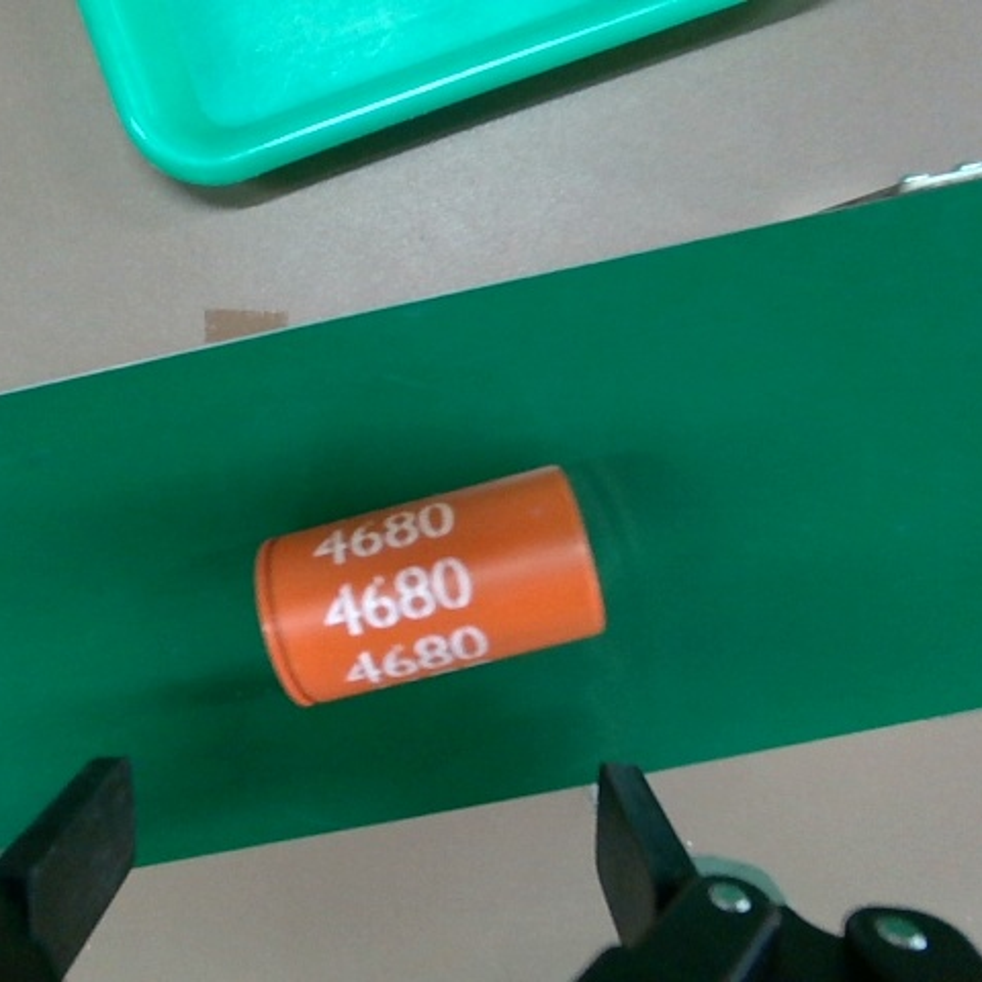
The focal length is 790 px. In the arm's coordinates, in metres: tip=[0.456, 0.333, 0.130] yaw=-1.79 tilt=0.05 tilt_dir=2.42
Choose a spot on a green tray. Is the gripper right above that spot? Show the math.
Green tray: at (226, 91)
Where the gripper would land: (390, 666)
Offset right in the picture: about -0.055 m
Offset up in the picture: about 0.177 m
Picture right, in the arm's axes = (cos(yaw), sin(yaw)) = (cos(-1.79), sin(-1.79)) = (-0.217, -0.976)
Picture up, in the arm's axes = (-sin(yaw), cos(yaw)) = (0.976, -0.217)
Move = offset right * picture right + offset up * picture up = -0.055 * (-0.217, -0.976) + 0.177 * (0.976, -0.217) = (0.185, 0.015) m
Target = tip + move = (0.456, 0.333) + (0.185, 0.015) = (0.641, 0.348) m
Distance to move = sqrt(0.185^2 + 0.015^2) = 0.186 m
Lined up (within 0.02 m)? 0.186 >= 0.02, so no
